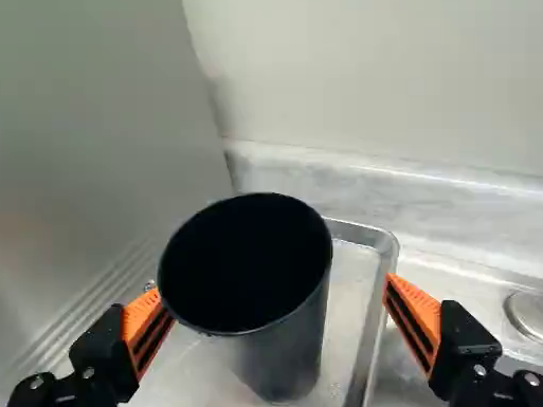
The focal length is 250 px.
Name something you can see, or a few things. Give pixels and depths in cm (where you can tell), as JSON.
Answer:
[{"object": "metal tray", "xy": [368, 352], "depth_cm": 21.5}, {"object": "black cup", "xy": [283, 361]}]

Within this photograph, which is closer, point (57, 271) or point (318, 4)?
point (57, 271)

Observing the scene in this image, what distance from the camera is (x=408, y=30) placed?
24.1cm

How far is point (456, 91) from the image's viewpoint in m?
0.25

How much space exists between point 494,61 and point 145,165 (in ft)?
1.08

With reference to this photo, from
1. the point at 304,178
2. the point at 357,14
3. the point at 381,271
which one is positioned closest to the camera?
the point at 357,14

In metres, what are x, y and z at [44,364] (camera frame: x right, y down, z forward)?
(-0.173, 0.123, 0.187)

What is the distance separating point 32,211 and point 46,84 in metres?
0.08

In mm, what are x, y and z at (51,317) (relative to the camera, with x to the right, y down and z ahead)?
(-166, 86, 188)

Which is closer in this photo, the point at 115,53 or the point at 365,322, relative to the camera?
the point at 115,53

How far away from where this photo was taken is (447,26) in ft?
0.74

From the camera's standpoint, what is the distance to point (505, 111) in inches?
9.44

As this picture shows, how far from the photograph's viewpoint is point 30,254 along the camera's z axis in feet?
0.56

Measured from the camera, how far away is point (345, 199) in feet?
1.13

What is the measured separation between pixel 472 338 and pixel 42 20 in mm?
281

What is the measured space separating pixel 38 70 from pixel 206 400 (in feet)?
0.90

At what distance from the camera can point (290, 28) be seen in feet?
0.94

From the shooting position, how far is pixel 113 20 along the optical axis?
7.83 inches
